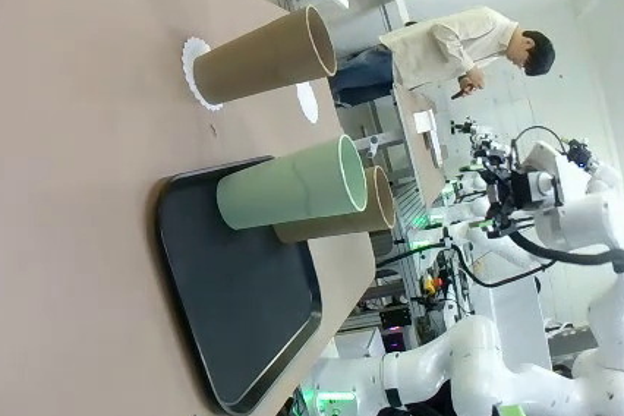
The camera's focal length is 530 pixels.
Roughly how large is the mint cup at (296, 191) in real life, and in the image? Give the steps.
True span ~ 17.1 cm
Endpoints: (223, 216), (363, 169)
Span in pixels = sqrt((363 - 223)**2 + (216 - 169)**2) = 148 px
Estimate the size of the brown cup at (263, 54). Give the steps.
True span ~ 16.9 cm
Endpoints: (193, 72), (329, 38)
Span in pixels = sqrt((329 - 193)**2 + (72 - 38)**2) = 140 px
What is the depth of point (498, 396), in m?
0.928
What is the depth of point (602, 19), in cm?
418.4
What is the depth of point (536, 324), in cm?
240.5
